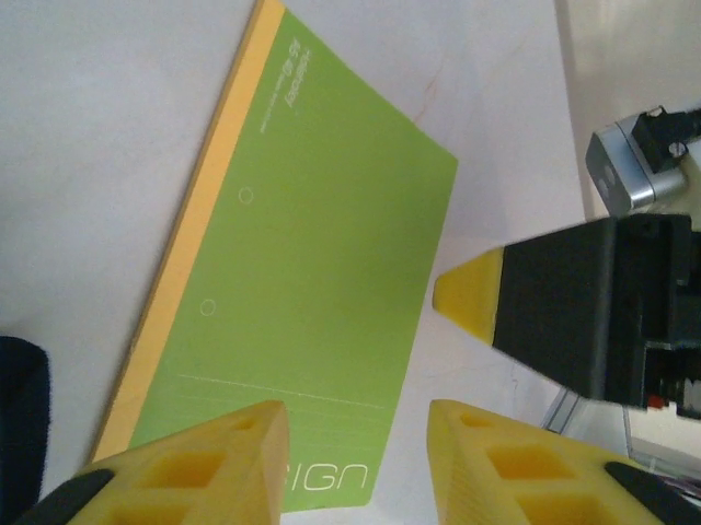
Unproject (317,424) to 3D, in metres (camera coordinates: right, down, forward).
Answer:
(-0.017, 0.082, 0.216)

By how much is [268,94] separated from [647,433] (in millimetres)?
706

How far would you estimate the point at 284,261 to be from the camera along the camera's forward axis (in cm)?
19.4

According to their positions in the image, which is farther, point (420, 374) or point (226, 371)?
point (420, 374)

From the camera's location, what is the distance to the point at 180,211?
161mm

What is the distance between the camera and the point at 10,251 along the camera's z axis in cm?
12.7

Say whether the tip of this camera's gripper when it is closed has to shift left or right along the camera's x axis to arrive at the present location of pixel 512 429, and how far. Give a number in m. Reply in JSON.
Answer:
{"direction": "right", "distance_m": 0.027}

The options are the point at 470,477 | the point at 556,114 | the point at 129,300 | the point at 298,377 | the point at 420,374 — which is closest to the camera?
the point at 470,477

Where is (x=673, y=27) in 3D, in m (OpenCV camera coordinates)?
(0.282, -0.205, 0.373)

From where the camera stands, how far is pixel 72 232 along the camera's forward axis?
13.8 centimetres

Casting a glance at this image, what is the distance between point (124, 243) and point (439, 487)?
0.126 m

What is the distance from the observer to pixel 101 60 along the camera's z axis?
0.458 feet

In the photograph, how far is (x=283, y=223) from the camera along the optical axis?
7.54 inches

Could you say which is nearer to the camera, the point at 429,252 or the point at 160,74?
the point at 160,74

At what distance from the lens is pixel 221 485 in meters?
0.060

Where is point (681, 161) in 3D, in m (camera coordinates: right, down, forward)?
(0.136, -0.041, 0.175)

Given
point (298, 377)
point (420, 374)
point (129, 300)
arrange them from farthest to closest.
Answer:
point (420, 374) → point (298, 377) → point (129, 300)

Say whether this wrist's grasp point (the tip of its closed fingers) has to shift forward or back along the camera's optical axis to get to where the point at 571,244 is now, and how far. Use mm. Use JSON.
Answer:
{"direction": "forward", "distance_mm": 47}

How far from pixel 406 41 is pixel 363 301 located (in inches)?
5.81

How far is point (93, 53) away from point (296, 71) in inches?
3.19

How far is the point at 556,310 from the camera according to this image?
0.139 metres

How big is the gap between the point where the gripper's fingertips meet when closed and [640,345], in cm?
9.6

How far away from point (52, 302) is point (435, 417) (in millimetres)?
124

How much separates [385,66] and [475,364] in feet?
0.698

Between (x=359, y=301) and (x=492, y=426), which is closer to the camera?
(x=492, y=426)

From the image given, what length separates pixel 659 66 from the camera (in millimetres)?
392

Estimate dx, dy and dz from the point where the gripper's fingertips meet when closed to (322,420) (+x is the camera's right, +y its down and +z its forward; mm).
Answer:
(-16, 46, 124)
